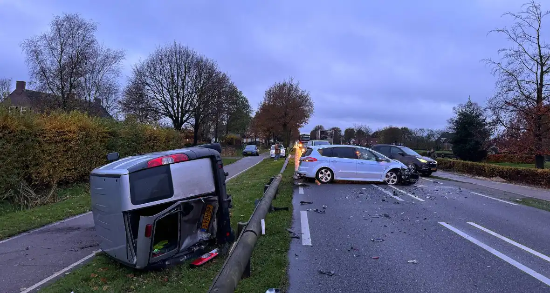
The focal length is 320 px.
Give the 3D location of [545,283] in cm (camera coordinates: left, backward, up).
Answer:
(-340, -397, -173)

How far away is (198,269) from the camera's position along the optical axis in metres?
4.28

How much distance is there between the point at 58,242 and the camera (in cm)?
598

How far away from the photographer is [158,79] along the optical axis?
119 feet

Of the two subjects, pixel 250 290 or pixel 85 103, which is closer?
pixel 250 290

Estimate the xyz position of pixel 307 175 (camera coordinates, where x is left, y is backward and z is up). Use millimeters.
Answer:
(-1367, -13156, -1192)

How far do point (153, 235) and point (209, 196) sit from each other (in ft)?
3.09

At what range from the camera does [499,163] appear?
34562mm

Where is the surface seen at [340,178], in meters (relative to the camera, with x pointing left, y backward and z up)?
(-2.71, -13.01, -1.31)

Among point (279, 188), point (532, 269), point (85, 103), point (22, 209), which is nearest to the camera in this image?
point (532, 269)

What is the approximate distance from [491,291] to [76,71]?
32754 millimetres

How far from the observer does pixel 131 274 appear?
14.2ft

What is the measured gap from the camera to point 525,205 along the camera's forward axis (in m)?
9.63

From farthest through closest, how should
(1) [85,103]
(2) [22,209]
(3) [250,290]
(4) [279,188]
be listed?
1. (1) [85,103]
2. (4) [279,188]
3. (2) [22,209]
4. (3) [250,290]

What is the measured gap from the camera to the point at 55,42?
27.5 meters

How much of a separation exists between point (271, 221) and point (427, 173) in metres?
13.6

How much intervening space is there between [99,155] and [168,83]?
2472 cm

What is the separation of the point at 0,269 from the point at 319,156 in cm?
1047

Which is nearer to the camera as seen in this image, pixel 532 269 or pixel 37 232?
pixel 532 269

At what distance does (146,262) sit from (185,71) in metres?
35.4

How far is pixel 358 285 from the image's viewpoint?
396 cm

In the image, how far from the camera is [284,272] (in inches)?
168

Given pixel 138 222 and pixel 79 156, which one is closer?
pixel 138 222
